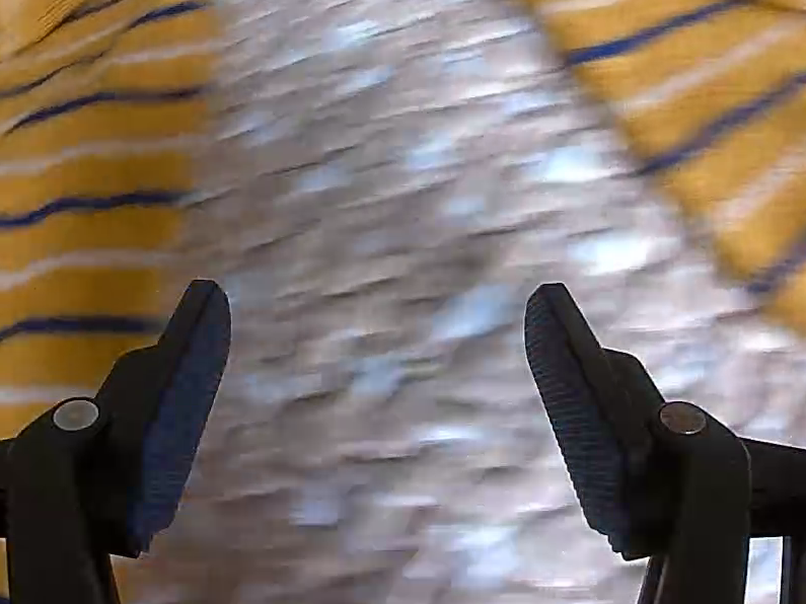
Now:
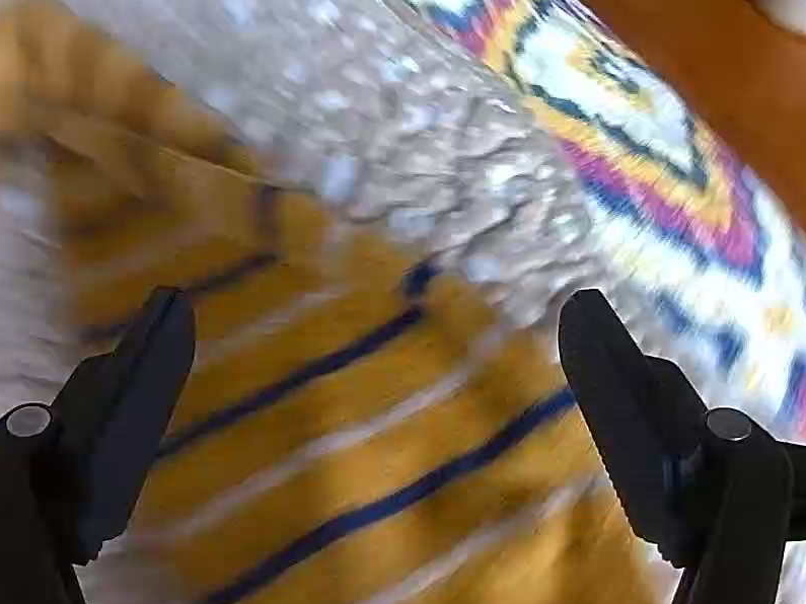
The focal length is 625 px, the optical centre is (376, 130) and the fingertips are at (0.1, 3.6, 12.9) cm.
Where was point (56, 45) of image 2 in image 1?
out of view
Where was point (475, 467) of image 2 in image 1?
out of view
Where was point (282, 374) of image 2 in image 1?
[773, 84]
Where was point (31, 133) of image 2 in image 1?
out of view
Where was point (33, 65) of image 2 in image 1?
out of view
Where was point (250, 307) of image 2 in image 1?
[730, 36]
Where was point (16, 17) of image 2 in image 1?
out of view
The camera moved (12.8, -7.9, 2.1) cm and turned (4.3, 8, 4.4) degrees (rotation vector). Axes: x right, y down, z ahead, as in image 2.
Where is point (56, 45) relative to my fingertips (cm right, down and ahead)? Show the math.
In image 1: out of view, so can't triangulate
Depth ~ 25.3 cm
Right of the camera ~ -14.4 cm
Down from the camera ~ -3.9 cm
Offset = (right, down, depth) - fingertips = (-14.4, -3.9, 25.3) - (0.1, 3.6, 12.9) = (-14.5, -7.5, 12.4) cm
Is that point where the fingertips would close? no
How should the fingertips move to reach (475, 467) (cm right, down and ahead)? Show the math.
In image 1: out of view, so can't triangulate
Depth ~ 14.0 cm
Right of the camera ~ 2.5 cm
Down from the camera ~ 8.5 cm
Offset = (right, down, depth) - fingertips = (2.5, 8.5, 14.0) - (0.1, 3.6, 12.9) = (2.4, 4.9, 1.1) cm
Is that point where the fingertips would close? no
